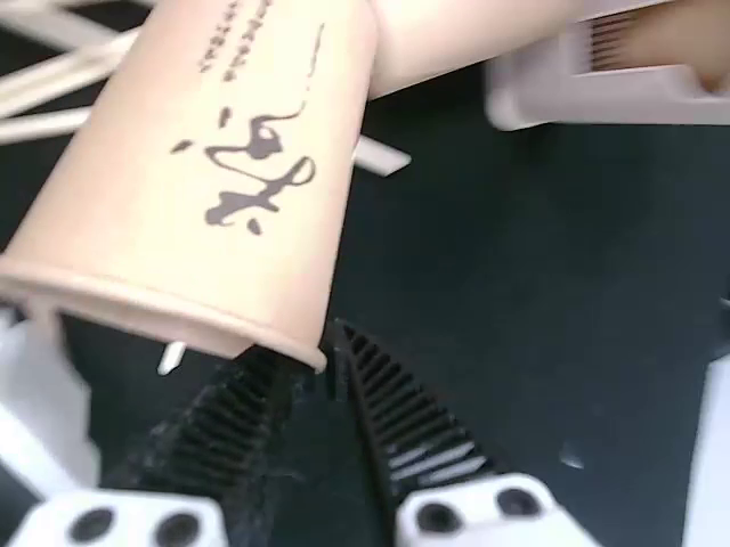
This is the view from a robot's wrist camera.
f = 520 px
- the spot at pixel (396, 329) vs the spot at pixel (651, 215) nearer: spot at pixel (396, 329)
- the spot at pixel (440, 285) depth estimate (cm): 30.4
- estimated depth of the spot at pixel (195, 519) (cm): 7.4
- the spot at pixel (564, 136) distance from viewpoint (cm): 31.4
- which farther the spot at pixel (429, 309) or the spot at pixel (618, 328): spot at pixel (618, 328)
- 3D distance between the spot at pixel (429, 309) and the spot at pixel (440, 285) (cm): 1.6
